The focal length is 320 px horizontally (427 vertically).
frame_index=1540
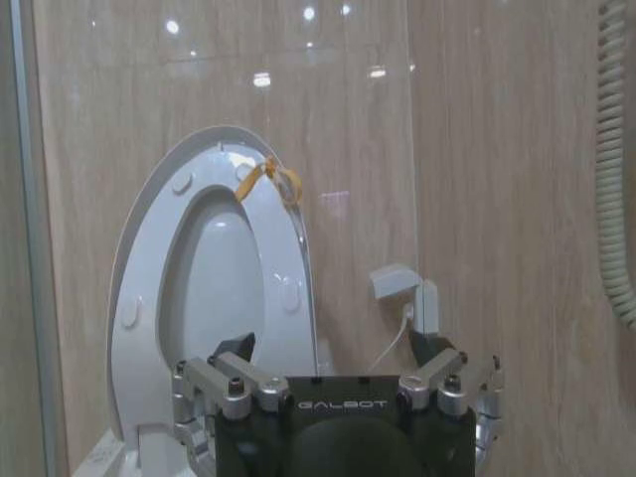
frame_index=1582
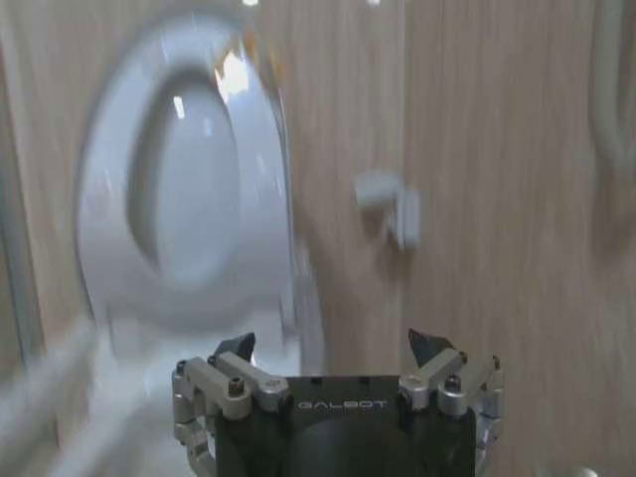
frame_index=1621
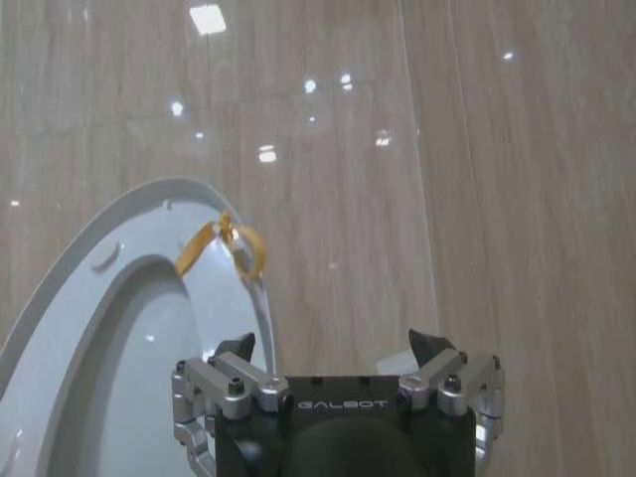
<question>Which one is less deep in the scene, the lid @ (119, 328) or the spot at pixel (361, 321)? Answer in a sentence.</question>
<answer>Weighing the lid @ (119, 328) against the spot at pixel (361, 321) for camera distance, the nearer is the lid @ (119, 328).</answer>
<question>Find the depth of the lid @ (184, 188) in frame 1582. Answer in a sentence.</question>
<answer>Looking through the camera, the lid @ (184, 188) in frame 1582 is about 61.2 cm away.</answer>
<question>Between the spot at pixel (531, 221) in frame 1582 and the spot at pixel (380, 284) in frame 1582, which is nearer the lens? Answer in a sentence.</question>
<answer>Of the spot at pixel (380, 284) in frame 1582 and the spot at pixel (531, 221) in frame 1582, the camera is closer to the spot at pixel (531, 221) in frame 1582.</answer>
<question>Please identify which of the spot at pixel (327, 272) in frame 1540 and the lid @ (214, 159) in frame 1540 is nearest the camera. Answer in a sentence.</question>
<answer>Of the lid @ (214, 159) in frame 1540 and the spot at pixel (327, 272) in frame 1540, the one nearer the lens is the lid @ (214, 159) in frame 1540.</answer>
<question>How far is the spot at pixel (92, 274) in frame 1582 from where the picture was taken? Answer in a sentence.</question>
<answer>In camera coordinates, the spot at pixel (92, 274) in frame 1582 has a depth of 55.8 cm.</answer>
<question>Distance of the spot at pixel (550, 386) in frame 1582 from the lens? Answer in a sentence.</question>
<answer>The distance between the lens and the spot at pixel (550, 386) in frame 1582 is 36.4 cm.</answer>
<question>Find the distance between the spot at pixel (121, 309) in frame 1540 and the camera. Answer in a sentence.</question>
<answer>From where the picture was taken, the spot at pixel (121, 309) in frame 1540 is about 57.6 cm away.</answer>
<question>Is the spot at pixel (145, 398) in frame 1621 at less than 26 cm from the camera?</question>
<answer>nope</answer>
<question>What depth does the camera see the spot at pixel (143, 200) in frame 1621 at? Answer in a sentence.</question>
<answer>Looking through the camera, the spot at pixel (143, 200) in frame 1621 is about 49.5 cm away.</answer>
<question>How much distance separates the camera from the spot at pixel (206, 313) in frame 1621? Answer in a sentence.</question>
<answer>The camera's distance to the spot at pixel (206, 313) in frame 1621 comes out to 40.9 cm.</answer>
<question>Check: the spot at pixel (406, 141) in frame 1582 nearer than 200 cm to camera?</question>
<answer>yep</answer>
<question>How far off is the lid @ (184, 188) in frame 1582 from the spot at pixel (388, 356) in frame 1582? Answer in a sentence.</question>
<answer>The estimated distance from the lid @ (184, 188) in frame 1582 to the spot at pixel (388, 356) in frame 1582 is 67.1 cm.</answer>
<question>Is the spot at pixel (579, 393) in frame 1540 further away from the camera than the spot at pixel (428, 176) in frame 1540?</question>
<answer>nope</answer>
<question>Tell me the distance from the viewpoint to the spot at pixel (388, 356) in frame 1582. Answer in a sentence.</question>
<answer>The camera's distance to the spot at pixel (388, 356) in frame 1582 comes out to 96.7 cm.</answer>
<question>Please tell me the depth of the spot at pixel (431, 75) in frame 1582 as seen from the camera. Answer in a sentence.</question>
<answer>Relative to the camera, the spot at pixel (431, 75) in frame 1582 sits at a depth of 68.8 cm.</answer>
